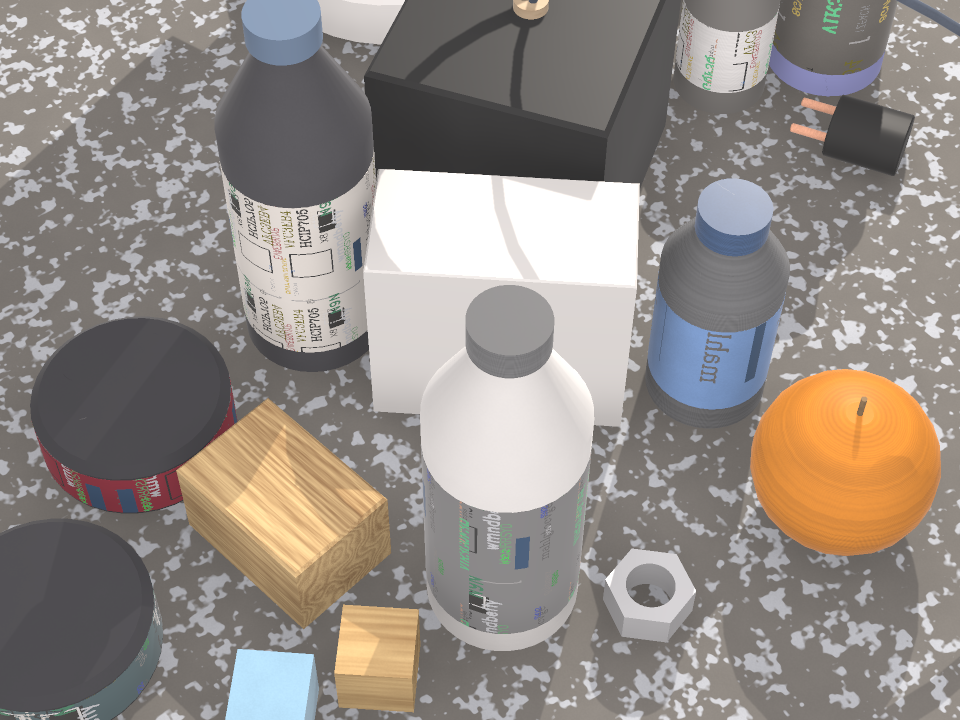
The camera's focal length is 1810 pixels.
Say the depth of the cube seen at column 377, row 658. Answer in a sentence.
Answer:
The camera is 69.8 centimeters from the cube seen at column 377, row 658.
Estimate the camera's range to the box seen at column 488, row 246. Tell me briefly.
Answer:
About 73.0 centimeters.
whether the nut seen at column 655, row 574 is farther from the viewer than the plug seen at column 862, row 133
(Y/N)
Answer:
N
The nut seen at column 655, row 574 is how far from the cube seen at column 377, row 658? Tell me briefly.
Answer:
Roughly 12.4 centimeters.
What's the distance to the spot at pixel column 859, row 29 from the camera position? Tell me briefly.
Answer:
88.4 centimeters, roughly.
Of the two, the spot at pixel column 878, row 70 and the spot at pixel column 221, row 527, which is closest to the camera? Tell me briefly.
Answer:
The spot at pixel column 221, row 527, I think.
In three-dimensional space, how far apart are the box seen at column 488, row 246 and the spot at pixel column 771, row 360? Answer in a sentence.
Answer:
The distance is about 16.4 centimeters.
